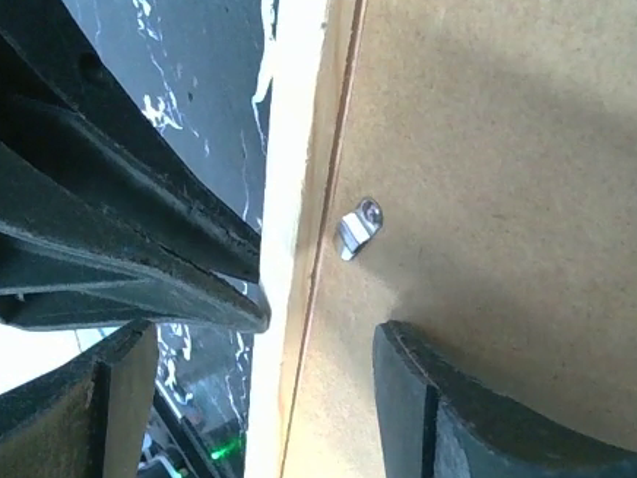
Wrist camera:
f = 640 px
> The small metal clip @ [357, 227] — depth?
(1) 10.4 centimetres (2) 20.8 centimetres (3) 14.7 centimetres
(3) 14.7 centimetres
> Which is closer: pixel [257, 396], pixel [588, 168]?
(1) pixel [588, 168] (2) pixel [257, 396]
(1) pixel [588, 168]
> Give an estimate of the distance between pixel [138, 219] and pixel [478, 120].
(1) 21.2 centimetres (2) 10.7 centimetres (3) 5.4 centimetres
(2) 10.7 centimetres
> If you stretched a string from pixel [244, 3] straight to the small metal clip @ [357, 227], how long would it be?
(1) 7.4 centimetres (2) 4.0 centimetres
(1) 7.4 centimetres
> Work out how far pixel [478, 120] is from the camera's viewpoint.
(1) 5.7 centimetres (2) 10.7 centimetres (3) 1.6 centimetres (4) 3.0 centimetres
(2) 10.7 centimetres
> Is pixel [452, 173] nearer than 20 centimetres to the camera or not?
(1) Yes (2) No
(1) Yes
